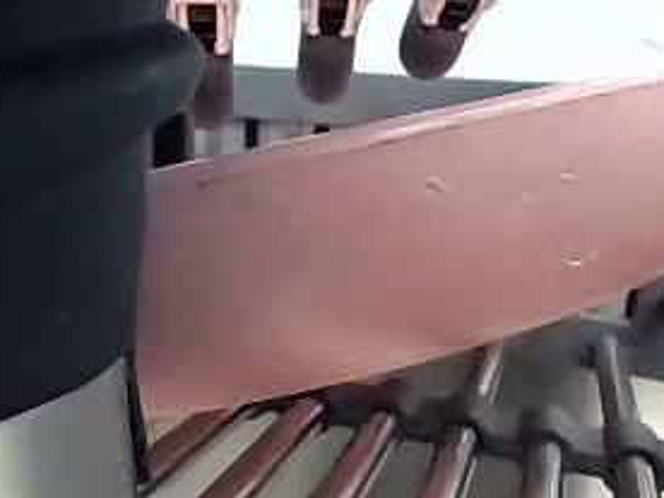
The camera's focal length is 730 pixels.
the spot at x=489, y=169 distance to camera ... 9 centimetres.
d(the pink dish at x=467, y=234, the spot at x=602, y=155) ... 2 centimetres.
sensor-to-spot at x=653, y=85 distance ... 10 centimetres.
